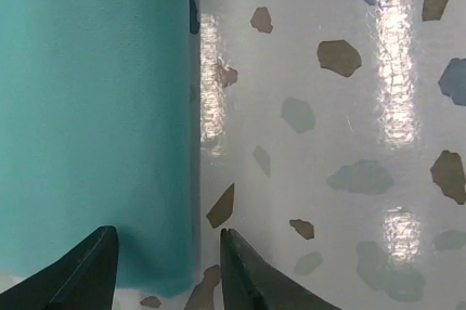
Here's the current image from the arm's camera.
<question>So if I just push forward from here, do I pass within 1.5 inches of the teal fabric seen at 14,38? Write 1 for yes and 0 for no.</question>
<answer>0</answer>
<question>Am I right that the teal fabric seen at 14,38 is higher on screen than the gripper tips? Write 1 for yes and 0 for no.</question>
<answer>1</answer>
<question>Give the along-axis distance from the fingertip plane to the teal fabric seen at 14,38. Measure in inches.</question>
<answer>approximately 2.4 inches</answer>
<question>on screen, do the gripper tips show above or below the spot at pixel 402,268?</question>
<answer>above</answer>
